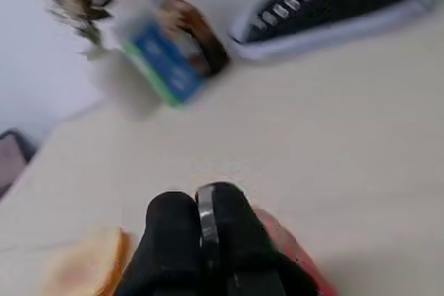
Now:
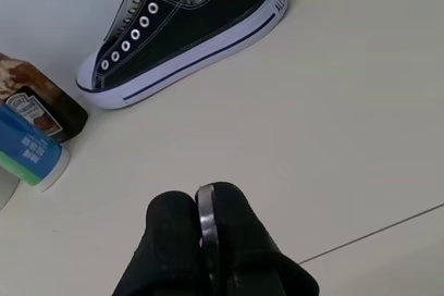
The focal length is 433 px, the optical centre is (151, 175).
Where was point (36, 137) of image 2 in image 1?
[185, 69]
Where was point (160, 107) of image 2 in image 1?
[294, 68]
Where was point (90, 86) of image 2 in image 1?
[240, 38]
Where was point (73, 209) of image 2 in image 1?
[200, 133]
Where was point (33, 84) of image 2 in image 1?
[193, 25]
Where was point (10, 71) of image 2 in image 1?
[179, 11]
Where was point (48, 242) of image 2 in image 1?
[174, 152]
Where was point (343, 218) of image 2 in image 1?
[401, 179]
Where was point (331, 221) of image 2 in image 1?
[391, 180]
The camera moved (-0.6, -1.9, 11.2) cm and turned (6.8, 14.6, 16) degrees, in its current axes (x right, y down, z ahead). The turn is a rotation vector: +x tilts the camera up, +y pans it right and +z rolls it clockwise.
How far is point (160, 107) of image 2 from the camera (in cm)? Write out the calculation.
Same point in image 1: (294, 68)
Lens distortion: small
Without the rotation = (294, 68) rotated by (-6.8, -14.6, -16) degrees = (153, 106)
Parallax in x = 153 − 160 = -7 px, too small to triangulate
Depth by eye ≈ 43.5 cm
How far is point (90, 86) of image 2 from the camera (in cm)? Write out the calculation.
Same point in image 1: (240, 38)
Lens distortion: small
Without the rotation = (240, 38) rotated by (-6.8, -14.6, -16) degrees = (96, 90)
Parallax in x = 96 − 90 = 6 px, too small to triangulate
Depth by eye ≈ 50.5 cm
